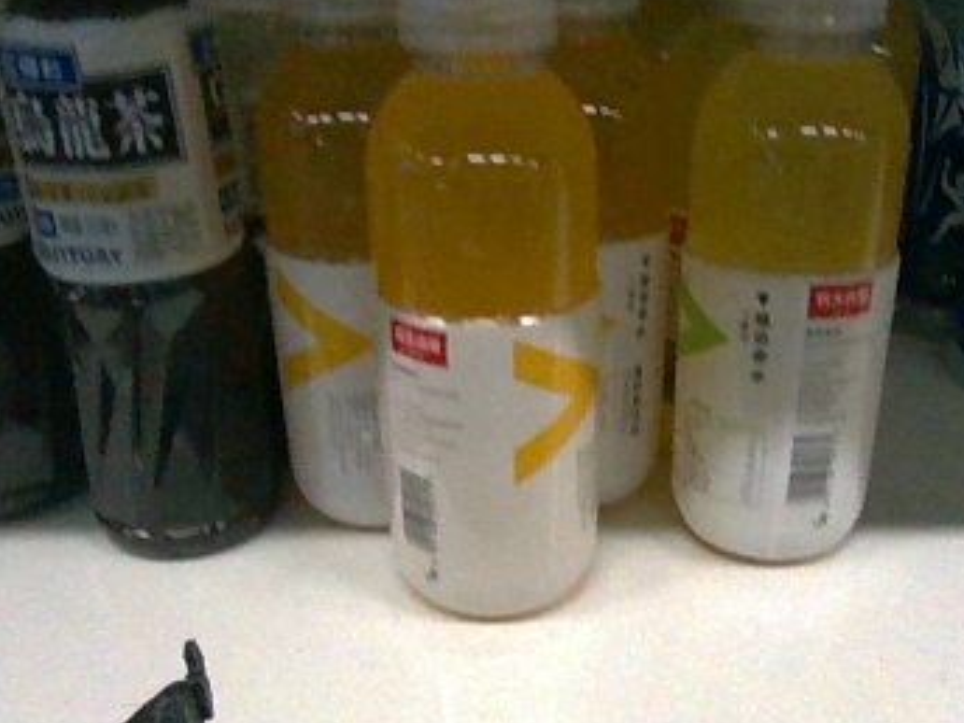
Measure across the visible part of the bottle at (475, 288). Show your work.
Real size ≈ 5.8 cm
Edge pixels: (378, 290), (594, 286)
Apparent size = √((594 - 378)² + (290 - 286)²) = 216 px
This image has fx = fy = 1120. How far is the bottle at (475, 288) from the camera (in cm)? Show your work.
Distance from the camera = focal length × real size / apparent size = 1120 × 5.8 / 216 = 30.1 cm
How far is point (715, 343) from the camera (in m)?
0.335
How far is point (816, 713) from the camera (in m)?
0.313
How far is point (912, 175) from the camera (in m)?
0.504
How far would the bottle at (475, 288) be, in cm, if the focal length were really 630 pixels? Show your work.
Distance from the camera = focal length × real size / apparent size = 630 × 5.8 / 216 = 16.9 cm
